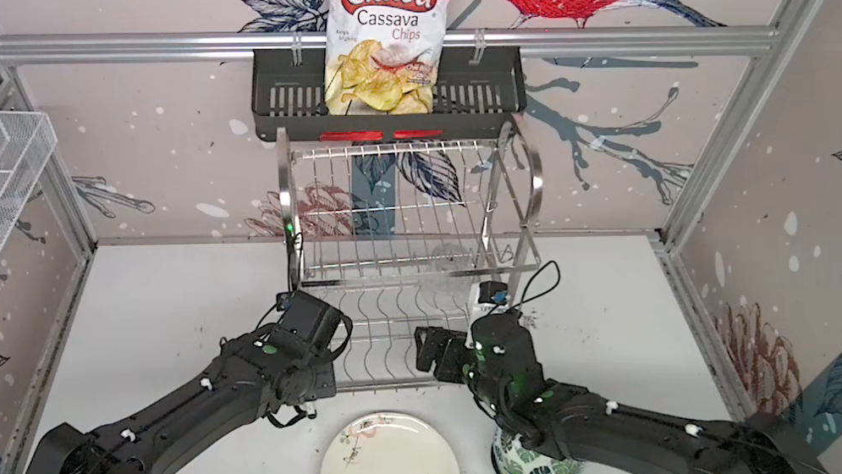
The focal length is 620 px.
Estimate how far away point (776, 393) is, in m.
0.982
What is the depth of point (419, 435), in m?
0.913
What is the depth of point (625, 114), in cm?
108.0
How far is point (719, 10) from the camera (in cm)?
93.3
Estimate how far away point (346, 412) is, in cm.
97.9
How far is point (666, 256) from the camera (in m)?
1.246
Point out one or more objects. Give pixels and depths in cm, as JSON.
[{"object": "Chuba cassava chips bag", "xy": [388, 0], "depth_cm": 84.1}]
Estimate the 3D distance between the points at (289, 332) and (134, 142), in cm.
60.5
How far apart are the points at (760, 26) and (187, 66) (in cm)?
90.3
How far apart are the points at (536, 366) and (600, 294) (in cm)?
52.7
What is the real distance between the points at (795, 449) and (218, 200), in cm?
99.8
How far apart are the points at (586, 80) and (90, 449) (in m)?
0.939
